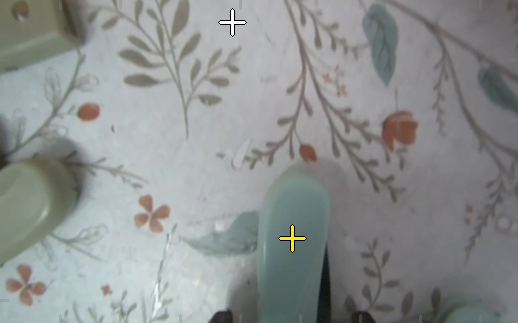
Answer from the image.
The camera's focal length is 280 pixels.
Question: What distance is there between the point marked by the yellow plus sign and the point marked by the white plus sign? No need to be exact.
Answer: 0.07 meters

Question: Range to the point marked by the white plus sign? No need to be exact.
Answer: 0.09 meters

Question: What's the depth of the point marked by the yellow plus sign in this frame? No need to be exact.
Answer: 0.09 meters

